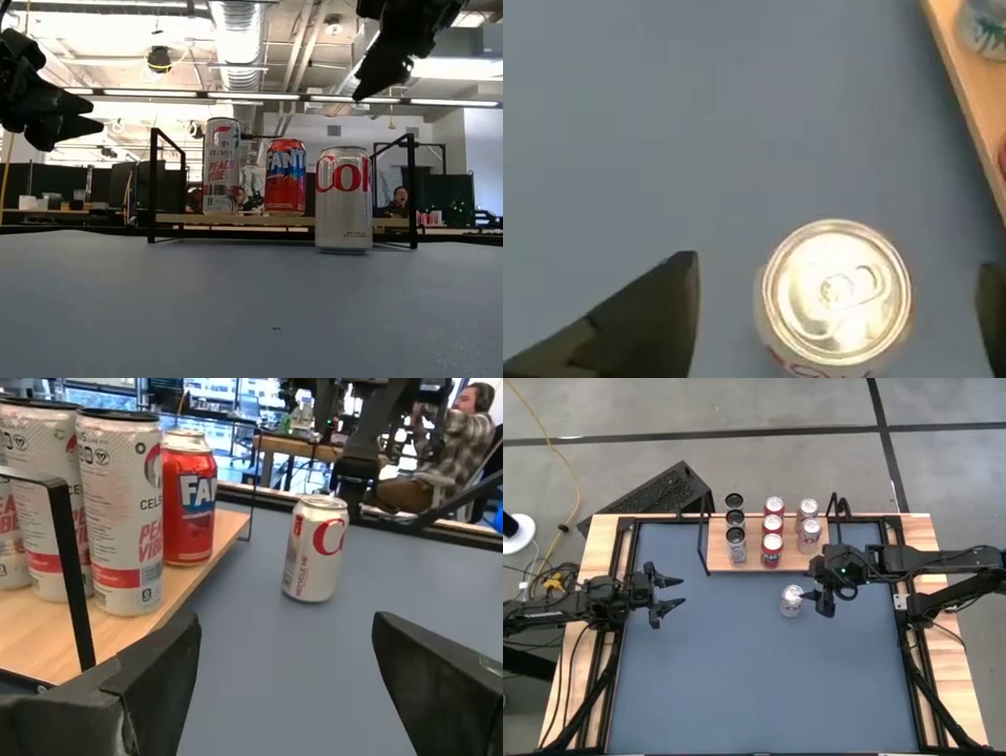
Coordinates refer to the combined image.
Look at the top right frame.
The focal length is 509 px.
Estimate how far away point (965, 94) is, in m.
0.308
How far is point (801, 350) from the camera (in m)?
0.181
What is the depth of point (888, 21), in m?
0.388
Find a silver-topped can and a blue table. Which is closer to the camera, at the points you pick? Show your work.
Silver-topped can: pixel (836, 302), depth ~ 18.7 cm
Blue table: pixel (574, 100), depth ~ 36.4 cm
Comparison: 18.7 < 36.4
Closer: silver-topped can
